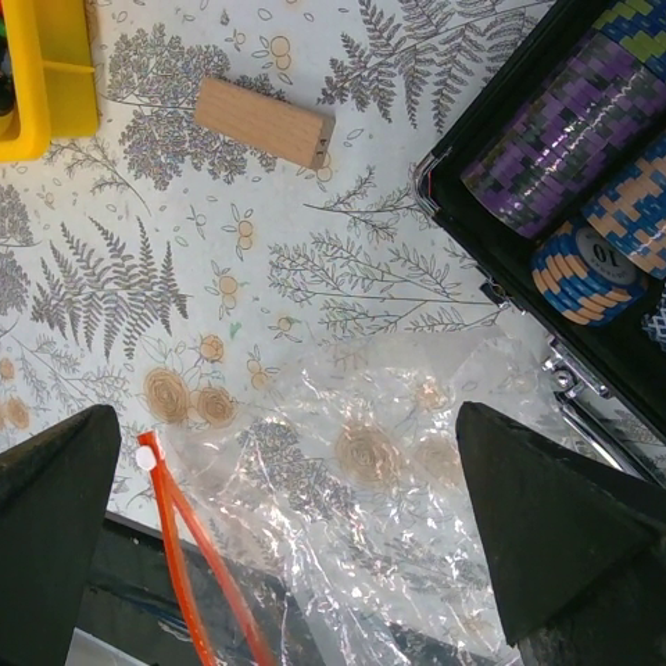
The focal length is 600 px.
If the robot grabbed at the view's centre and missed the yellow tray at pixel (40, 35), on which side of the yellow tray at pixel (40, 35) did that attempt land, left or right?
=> Right.
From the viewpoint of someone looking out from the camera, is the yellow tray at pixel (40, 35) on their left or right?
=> Left.
